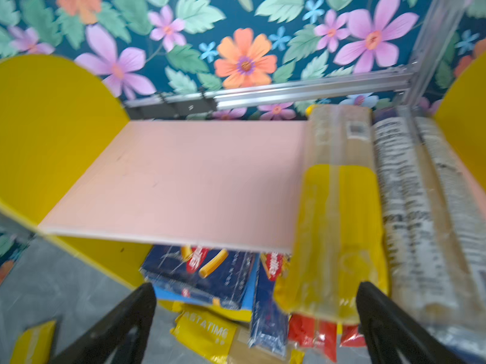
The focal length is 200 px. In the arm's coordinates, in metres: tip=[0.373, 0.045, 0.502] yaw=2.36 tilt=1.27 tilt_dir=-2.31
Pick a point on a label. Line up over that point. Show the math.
Label: at (422, 286)
Going straight down, the gripper lands at: (265, 332)
Error right in the picture ~ 0.107 m
Error up in the picture ~ 0.016 m
Picture right, in the arm's axes = (cos(yaw), sin(yaw)) = (cos(2.36), sin(2.36)) = (-0.710, 0.704)
Picture up, in the arm's axes = (-sin(yaw), cos(yaw)) = (-0.704, -0.710)
Move = error right * picture right + error up * picture up = 0.107 * (-0.710, 0.704) + 0.016 * (-0.704, -0.710) = (-0.087, 0.064) m
Target = tip + move = (0.373, 0.045) + (-0.087, 0.064) = (0.286, 0.109) m
Distance to move = sqrt((-0.087)**2 + 0.064**2) = 0.108 m
Lined up already (within 0.02 m)? 0.108 >= 0.02, so no
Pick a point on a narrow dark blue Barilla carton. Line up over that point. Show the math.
Narrow dark blue Barilla carton: at (206, 274)
Going straight down, the gripper lands at: (265, 332)
Error right in the picture ~ -0.118 m
Error up in the picture ~ 0.119 m
Picture right, in the arm's axes = (cos(yaw), sin(yaw)) = (cos(2.36), sin(2.36)) = (-0.710, 0.704)
Picture up, in the arm's axes = (-sin(yaw), cos(yaw)) = (-0.704, -0.710)
Move = error right * picture right + error up * picture up = -0.118 * (-0.710, 0.704) + 0.119 * (-0.704, -0.710) = (0.000, -0.168) m
Target = tip + move = (0.373, 0.045) + (0.000, -0.168) = (0.373, -0.123) m
Distance to move = sqrt(0.000**2 + (-0.168)**2) = 0.168 m
Lined up already (within 0.02 m)? 0.168 >= 0.02, so no
